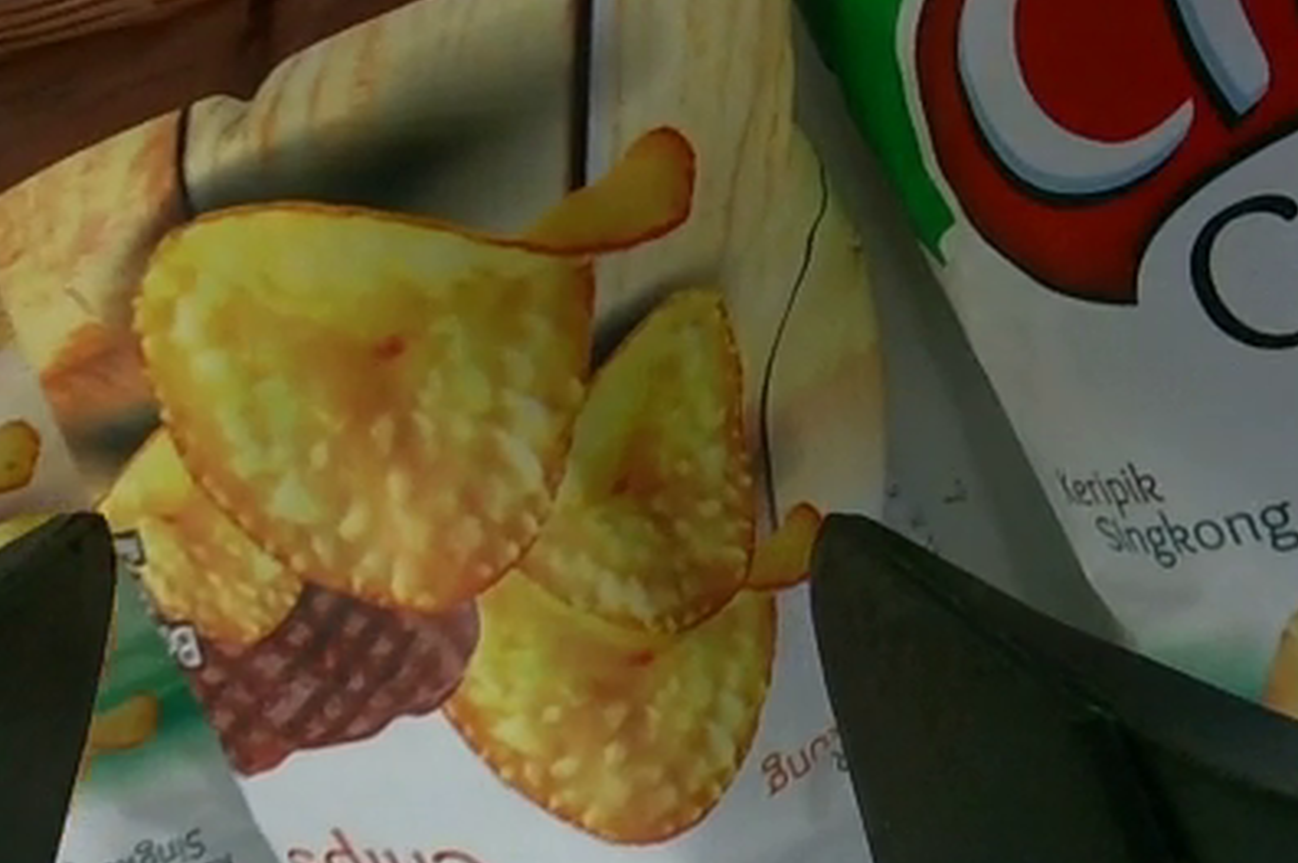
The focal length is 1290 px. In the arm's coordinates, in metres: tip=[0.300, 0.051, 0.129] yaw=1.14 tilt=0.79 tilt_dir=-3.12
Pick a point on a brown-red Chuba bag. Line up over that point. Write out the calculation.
Brown-red Chuba bag: at (492, 531)
Where the gripper would land: (527, 495)
Offset right in the image ≈ -0.005 m
Offset up in the image ≈ -0.006 m
Image right, in the arm's axes = (cos(yaw), sin(yaw)) = (cos(1.14), sin(1.14)) = (0.418, 0.909)
Image up, in the arm's axes = (-sin(yaw), cos(yaw)) = (-0.909, 0.418)
Move = offset right × image right + offset up × image up = -0.005 × (0.418, 0.909) + (-0.006) × (-0.909, 0.418) = (0.003, -0.007) m
Goal = tip + move = (0.300, 0.051) + (0.003, -0.007) = (0.303, 0.044) m
Distance to move = √(0.003² + (-0.007)²) = 0.008 m
Lined up already (within 0.02 m)? 0.008 < 0.02, so yes
